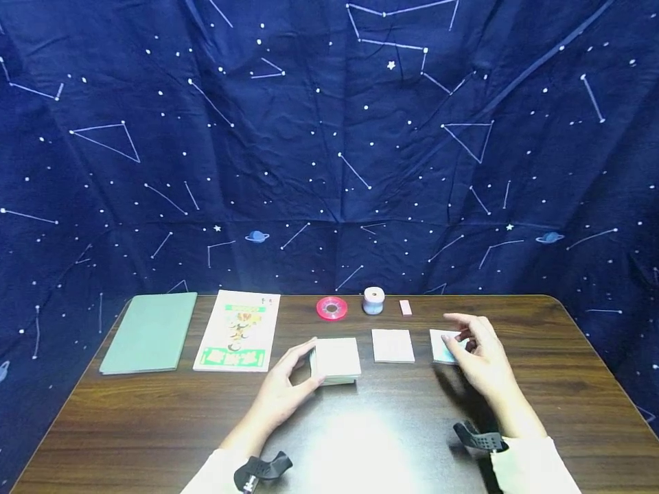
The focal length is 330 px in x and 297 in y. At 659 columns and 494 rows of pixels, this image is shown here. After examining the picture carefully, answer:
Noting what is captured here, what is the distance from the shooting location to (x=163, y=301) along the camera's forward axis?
0.75m

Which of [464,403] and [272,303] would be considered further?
[272,303]

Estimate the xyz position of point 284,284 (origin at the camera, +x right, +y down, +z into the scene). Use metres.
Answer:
(-0.108, 0.100, 0.796)

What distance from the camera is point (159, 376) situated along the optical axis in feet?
2.06

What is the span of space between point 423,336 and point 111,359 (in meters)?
0.63

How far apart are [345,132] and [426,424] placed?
0.57 meters

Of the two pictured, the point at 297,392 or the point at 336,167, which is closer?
the point at 297,392

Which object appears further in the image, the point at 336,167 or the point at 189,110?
the point at 336,167

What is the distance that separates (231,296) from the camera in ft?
2.53

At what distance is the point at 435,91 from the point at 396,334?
0.51 meters

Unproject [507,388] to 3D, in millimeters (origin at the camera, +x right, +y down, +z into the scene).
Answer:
(266, 235, 514)

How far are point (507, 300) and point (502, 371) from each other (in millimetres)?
318

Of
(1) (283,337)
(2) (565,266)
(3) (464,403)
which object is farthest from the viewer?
(2) (565,266)

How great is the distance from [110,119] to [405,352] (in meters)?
0.70

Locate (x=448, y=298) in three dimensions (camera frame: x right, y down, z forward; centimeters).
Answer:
(27.7, 13.3, 79.8)

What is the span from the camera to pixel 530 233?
2.400 ft

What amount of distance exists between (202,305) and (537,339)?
73.2cm

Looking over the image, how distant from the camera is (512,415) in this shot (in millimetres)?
493

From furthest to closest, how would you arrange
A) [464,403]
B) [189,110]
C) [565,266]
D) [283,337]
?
[565,266], [283,337], [464,403], [189,110]

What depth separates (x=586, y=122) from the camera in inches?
23.17

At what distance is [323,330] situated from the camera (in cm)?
72.7

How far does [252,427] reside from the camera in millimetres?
500

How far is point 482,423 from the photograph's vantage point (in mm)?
594
